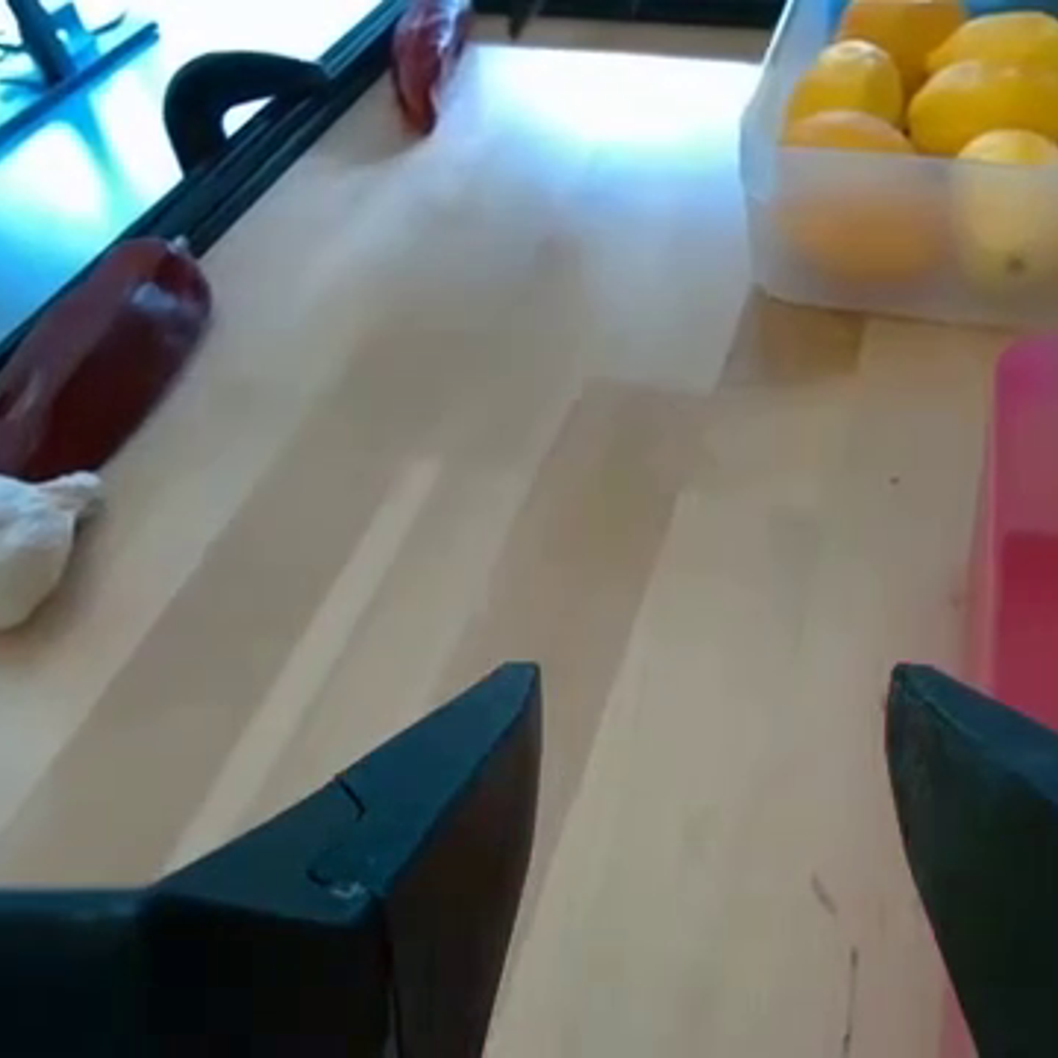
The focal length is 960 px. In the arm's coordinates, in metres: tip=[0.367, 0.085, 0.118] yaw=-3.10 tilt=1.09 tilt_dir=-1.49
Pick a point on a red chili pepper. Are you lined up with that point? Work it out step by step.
Red chili pepper: at (104, 354)
Going straight down, the gripper lands at: (727, 1030)
Error right in the picture ≈ -0.204 m
Error up in the picture ≈ 0.210 m
Picture right, in the arm's axes = (cos(yaw), sin(yaw)) = (cos(-3.10), sin(-3.10)) = (-0.999, -0.042)
Picture up, in the arm's axes = (-sin(yaw), cos(yaw)) = (0.042, -0.999)
Move = error right × picture right + error up × picture up = -0.204 × (-0.999, -0.042) + 0.210 × (0.042, -0.999) = (0.213, -0.201) m
Goal = tip + move = (0.367, 0.085) + (0.213, -0.201) = (0.580, -0.116) m
Length of the move = √(0.213² + (-0.201)²) = 0.293 m
Lined up (within 0.02 m)? 0.293 ≥ 0.02, so no
